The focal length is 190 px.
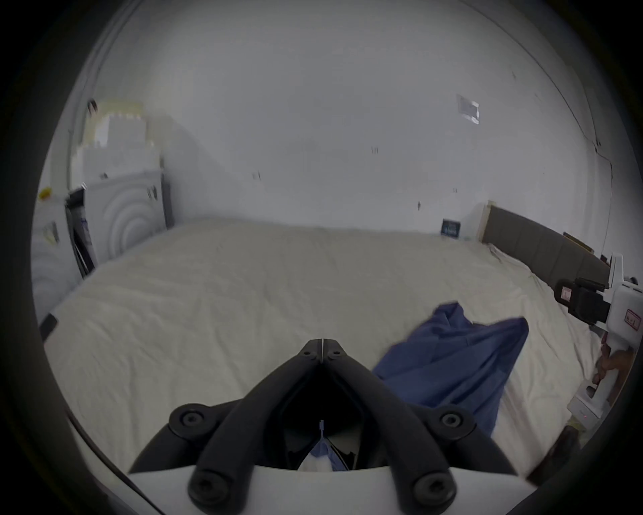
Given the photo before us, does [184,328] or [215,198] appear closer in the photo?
[184,328]

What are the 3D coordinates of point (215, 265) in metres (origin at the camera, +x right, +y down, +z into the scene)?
(-0.316, 0.020, 0.510)

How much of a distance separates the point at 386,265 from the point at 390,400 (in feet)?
1.999

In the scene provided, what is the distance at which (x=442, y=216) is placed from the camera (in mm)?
1104

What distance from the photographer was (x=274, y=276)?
494mm

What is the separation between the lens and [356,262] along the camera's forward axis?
2.049 feet

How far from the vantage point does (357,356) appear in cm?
29.5

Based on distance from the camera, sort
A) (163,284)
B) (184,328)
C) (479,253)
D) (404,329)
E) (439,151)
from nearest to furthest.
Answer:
1. (184,328)
2. (404,329)
3. (163,284)
4. (479,253)
5. (439,151)

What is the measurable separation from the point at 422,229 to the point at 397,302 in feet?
2.936

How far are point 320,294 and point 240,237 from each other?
479 mm

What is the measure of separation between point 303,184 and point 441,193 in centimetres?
88.0

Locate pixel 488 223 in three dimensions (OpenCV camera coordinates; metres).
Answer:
(1.196, -0.253, 1.006)

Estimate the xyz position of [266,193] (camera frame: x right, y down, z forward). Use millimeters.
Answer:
(-316, -366, 1009)

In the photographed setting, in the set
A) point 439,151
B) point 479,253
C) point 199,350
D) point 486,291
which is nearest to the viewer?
point 199,350

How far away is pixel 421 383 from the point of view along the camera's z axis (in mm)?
231

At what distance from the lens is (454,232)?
115.2cm

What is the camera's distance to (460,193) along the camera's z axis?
1032 mm

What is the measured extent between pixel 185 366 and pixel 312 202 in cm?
96.9

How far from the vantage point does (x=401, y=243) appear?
864mm

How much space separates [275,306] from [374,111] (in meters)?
1.093

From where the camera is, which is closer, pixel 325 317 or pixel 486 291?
pixel 325 317

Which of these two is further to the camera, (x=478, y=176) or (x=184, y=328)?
(x=478, y=176)

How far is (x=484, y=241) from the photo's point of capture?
104.7 centimetres
